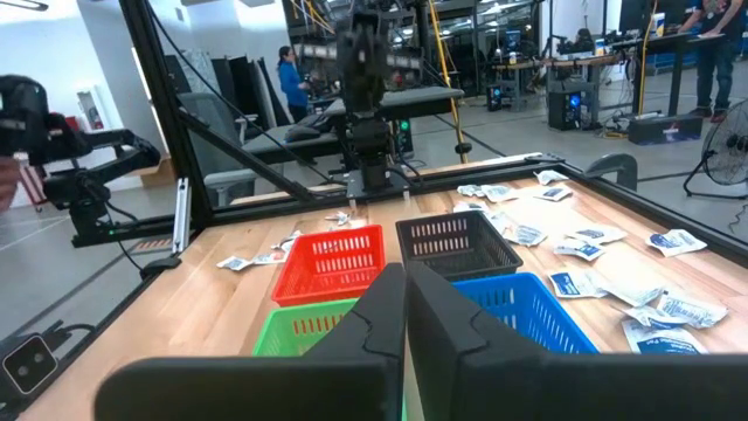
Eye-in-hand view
Q1. Estimate from the photo: is the small white packet at pixel 650,340 within 15 centimeters of the gripper's fingertips in a straight line?
A1. no

Q2. What camera-frame translation would place the small white packet at pixel 650,340 exactly where the white printed packet at pixel 684,308 is (left/right, up/down, forward/back)? I need it in centimetres.
A2. right: 5.3 centimeters; up: 1.9 centimeters; forward: 3.0 centimeters

